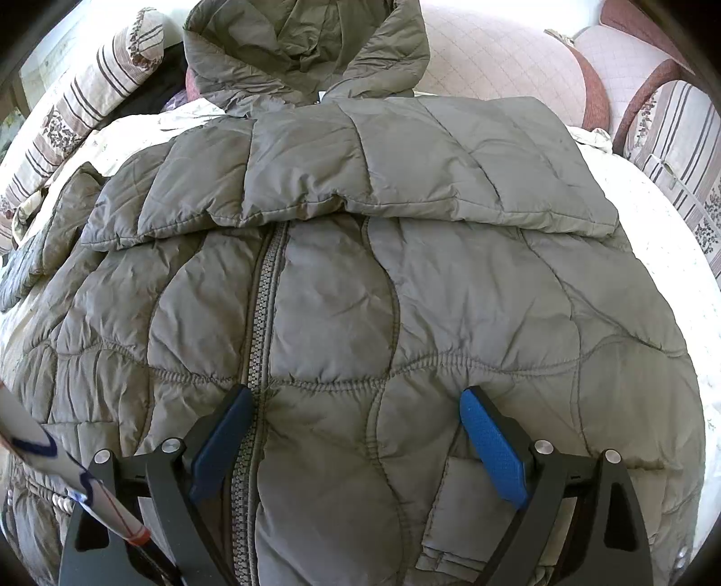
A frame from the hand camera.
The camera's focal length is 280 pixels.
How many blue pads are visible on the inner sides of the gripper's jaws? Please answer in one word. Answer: Two
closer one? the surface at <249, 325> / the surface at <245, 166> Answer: the surface at <249, 325>
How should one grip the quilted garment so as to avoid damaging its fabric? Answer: Gently, without snagging the zip
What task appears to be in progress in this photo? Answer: A gripper appears to be folding a jacket laid out on a bed.
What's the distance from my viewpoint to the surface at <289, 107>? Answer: 9.4 in
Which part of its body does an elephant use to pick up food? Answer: Its trunk
